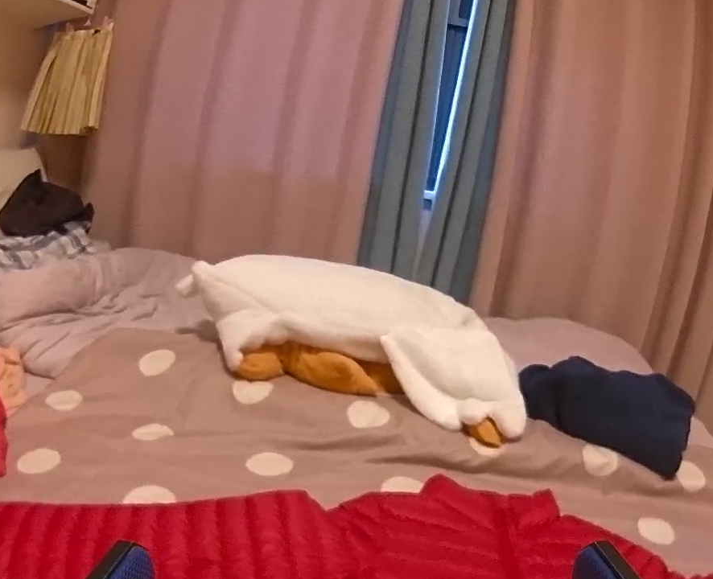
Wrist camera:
What's the z-distance of the point at [490, 512] from the camera (cm)? Roughly is fine. Say it as you would aloud.
Fifty-six centimetres
What's the z-distance of the point at [570, 47] from the camera (cm)? Roughly is fine. Say it as you would aloud.
One hundred thirty-three centimetres
What's the z-distance of the point at [72, 231] from the camera (cm)? Roughly is fine. Say it as you would aloud.
One hundred thirty-four centimetres
What's the z-distance of the point at [315, 372] from the camera (cm)? Roughly is fine. Say it as you would aloud.
Eighty centimetres
